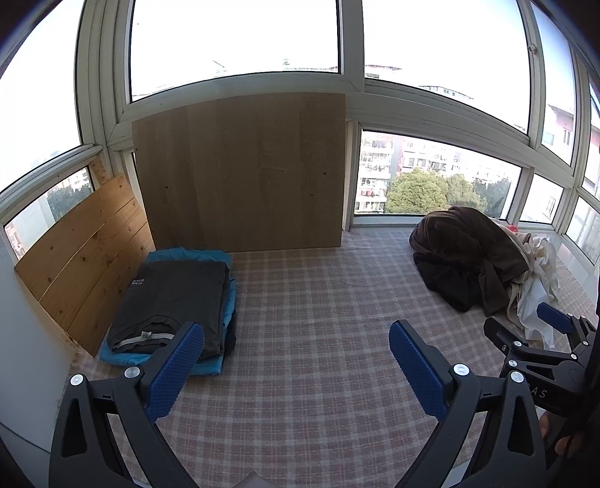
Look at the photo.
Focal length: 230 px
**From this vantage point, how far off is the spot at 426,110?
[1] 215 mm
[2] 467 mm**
2

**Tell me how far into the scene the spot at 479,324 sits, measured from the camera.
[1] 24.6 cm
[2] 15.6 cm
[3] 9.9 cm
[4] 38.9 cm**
4

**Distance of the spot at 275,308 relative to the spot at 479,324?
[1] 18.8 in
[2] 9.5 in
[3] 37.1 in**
1

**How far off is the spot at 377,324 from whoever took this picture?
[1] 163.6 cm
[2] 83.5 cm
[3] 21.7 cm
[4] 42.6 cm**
4

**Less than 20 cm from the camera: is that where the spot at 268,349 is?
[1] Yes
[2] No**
2

